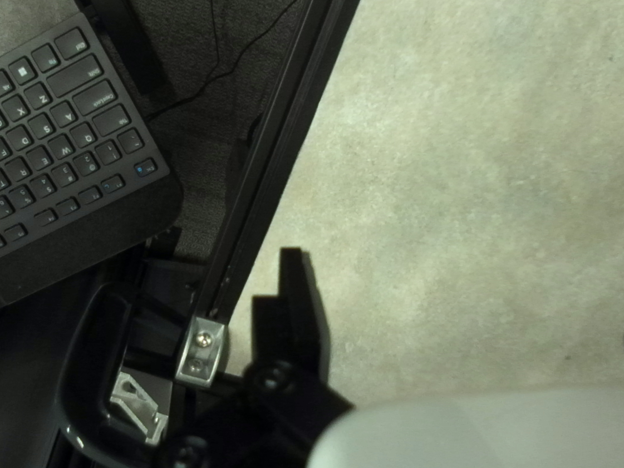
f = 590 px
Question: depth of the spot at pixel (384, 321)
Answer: 12.9 in.

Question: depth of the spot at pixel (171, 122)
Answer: 45.5 in.

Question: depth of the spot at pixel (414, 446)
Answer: 3.0 in.

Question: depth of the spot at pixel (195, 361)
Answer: 12.0 in.

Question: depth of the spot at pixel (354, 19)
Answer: 10.4 in.

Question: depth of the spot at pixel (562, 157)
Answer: 12.0 in.

